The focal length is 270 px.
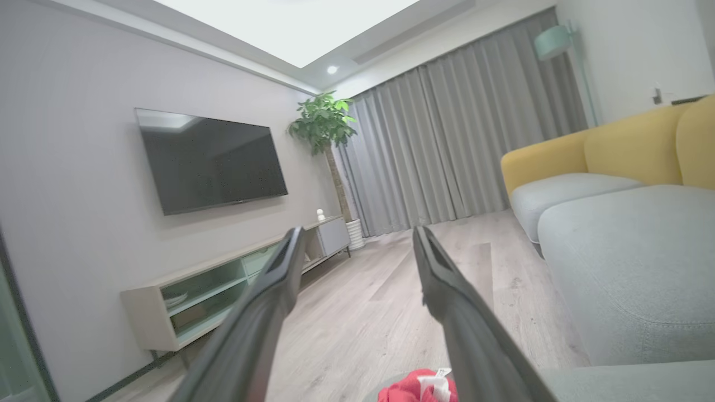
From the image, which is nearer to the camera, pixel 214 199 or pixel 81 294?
pixel 81 294

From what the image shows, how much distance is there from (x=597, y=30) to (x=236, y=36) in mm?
3110

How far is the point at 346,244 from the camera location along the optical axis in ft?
9.913

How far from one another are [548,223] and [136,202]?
2271mm

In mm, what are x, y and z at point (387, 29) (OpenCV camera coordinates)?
(335, -2058, 3001)

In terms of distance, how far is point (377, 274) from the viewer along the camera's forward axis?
7.186 ft

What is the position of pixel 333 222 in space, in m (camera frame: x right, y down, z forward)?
(-0.257, 0.094, 2.864)

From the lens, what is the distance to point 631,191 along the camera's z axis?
110.6 centimetres

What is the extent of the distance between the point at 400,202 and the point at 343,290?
2.041m

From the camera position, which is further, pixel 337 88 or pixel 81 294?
pixel 337 88

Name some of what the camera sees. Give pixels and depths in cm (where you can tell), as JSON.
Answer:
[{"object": "low cabinet", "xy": [224, 290]}, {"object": "garment", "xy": [416, 388], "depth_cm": 27.7}, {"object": "TV", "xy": [209, 159], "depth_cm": 207.8}, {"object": "plant", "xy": [324, 120], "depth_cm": 308.4}]

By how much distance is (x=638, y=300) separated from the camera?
469mm

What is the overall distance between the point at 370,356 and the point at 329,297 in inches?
34.65

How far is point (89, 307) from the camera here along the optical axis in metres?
1.372

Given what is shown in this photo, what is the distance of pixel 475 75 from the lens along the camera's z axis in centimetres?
320.6

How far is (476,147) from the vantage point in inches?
130.77

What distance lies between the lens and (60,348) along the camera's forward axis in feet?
4.060

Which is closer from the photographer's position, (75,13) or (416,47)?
(75,13)
